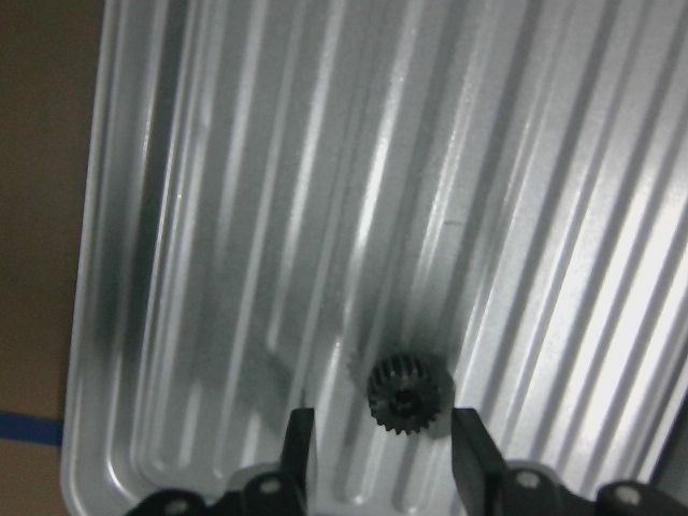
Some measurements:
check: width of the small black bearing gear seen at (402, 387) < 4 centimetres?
Yes.

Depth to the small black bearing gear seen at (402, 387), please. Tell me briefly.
14.6 centimetres.

